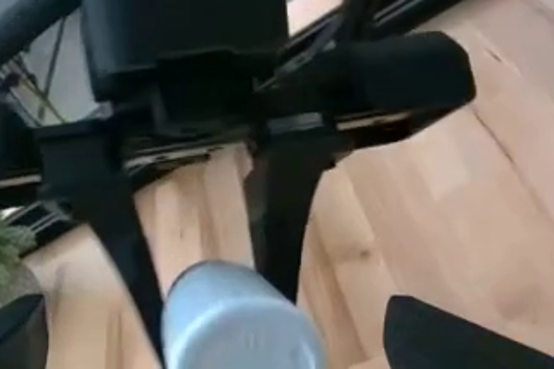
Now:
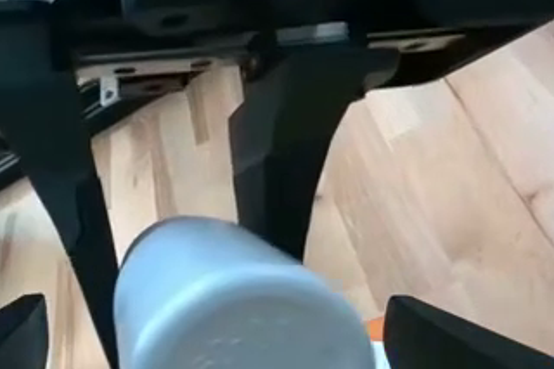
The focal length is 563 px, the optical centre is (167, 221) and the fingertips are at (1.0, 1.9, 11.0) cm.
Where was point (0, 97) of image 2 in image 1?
[77, 190]
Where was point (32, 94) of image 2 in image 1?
[97, 186]
